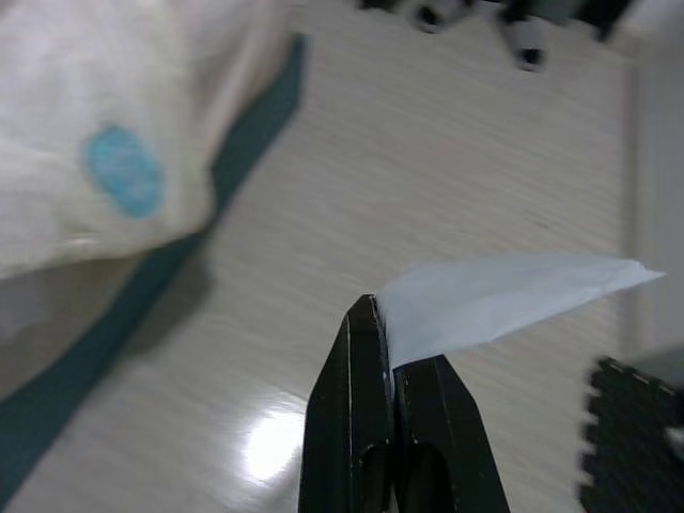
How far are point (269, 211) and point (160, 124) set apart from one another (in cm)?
42.5

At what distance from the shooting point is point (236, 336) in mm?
812

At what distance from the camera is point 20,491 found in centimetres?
66.2

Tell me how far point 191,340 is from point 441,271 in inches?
31.55

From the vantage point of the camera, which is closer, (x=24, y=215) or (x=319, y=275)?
(x=24, y=215)

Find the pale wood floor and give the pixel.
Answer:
(448, 159)

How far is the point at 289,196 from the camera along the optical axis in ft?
3.096

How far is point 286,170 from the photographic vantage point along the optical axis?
981mm

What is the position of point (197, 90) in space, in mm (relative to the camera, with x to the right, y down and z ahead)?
(-188, -204, 548)

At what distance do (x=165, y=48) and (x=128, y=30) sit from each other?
4.2 centimetres

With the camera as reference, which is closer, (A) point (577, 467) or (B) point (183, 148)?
(B) point (183, 148)

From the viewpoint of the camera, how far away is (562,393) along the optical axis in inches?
33.25

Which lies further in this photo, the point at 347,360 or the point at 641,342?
the point at 641,342

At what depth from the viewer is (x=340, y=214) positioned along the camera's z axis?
3.072 ft

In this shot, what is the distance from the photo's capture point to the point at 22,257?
1.232 feet

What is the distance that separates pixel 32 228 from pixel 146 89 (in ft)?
0.677

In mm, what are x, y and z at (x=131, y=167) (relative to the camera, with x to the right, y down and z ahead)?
(-233, -91, 470)

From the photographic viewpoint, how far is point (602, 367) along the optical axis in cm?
87.8
